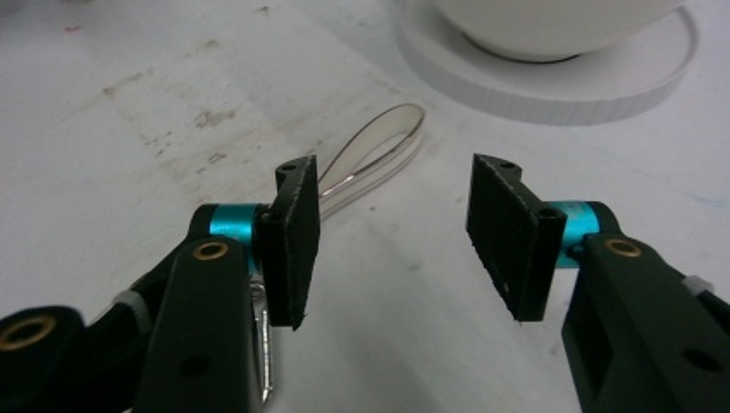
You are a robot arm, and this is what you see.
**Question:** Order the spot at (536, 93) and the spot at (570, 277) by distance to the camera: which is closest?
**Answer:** The spot at (570, 277)

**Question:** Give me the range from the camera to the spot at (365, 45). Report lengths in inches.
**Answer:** About 9.2in

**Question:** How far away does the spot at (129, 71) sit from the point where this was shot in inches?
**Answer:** About 9.1in

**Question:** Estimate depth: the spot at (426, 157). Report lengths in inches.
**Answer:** About 7.0in

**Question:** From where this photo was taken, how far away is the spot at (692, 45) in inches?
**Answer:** About 7.9in

